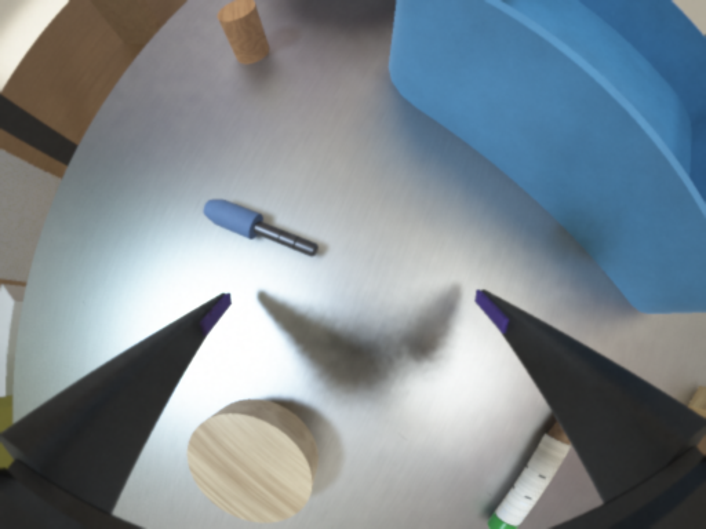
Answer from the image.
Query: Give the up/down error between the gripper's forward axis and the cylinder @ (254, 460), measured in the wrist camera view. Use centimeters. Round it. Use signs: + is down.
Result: 6
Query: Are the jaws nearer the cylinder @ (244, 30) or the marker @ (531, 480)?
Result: marker
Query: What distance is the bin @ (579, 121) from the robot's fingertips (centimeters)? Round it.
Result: 11
